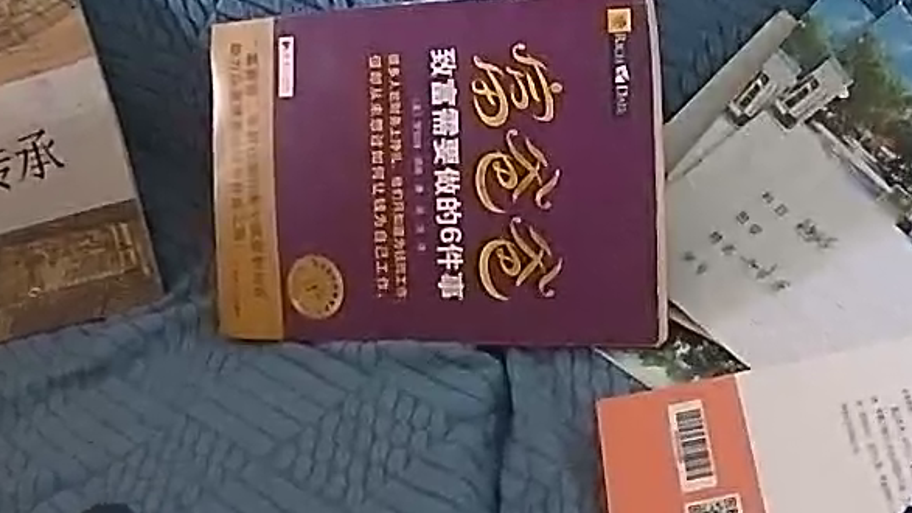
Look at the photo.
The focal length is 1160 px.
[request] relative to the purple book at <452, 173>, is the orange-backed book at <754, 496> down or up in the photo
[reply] down
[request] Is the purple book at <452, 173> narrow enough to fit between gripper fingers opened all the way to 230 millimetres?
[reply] yes
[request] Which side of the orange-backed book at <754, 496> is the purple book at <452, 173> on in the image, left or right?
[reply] left
